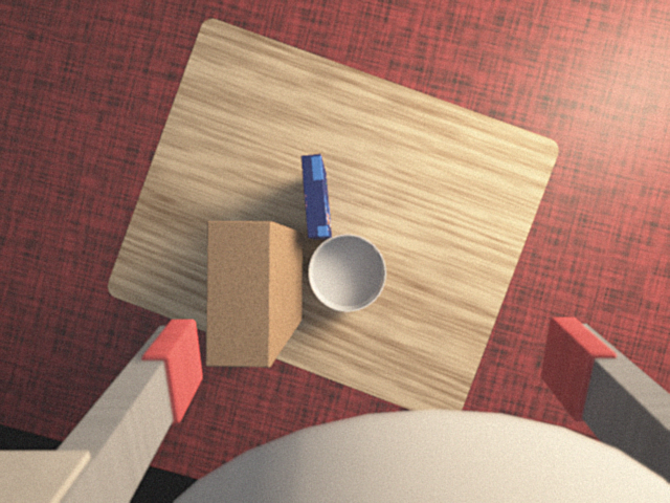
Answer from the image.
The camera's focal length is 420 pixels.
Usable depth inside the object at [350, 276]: 29 millimeters
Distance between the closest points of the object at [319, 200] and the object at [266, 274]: 14 millimeters
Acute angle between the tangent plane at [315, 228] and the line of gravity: 90 deg
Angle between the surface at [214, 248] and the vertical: 89 deg
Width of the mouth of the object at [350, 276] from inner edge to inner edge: 78 millimeters
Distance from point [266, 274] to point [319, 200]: 120 millimeters
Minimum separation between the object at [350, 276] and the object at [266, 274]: 11 millimeters
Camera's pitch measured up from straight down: 2 deg
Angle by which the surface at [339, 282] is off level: 0 deg
